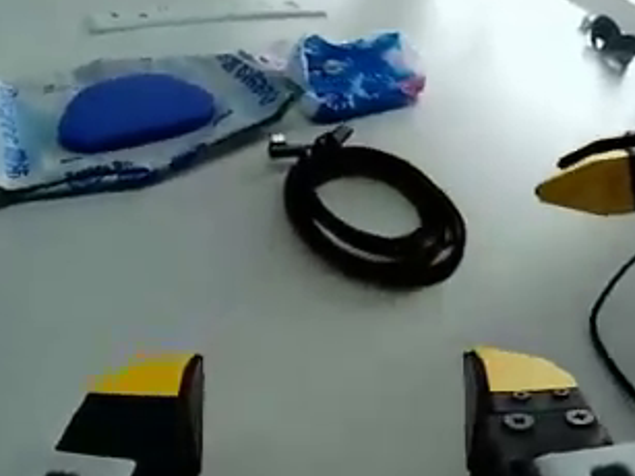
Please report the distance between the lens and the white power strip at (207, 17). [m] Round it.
0.43 metres
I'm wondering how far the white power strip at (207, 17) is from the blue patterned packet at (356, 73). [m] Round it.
0.20 metres
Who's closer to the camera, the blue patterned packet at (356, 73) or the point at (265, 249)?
the point at (265, 249)
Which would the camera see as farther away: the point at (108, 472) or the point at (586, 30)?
the point at (586, 30)
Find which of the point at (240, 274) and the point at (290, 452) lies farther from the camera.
the point at (240, 274)
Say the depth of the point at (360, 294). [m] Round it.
0.22 metres
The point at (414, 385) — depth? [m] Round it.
0.19 metres
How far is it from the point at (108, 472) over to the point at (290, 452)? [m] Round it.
0.11 metres
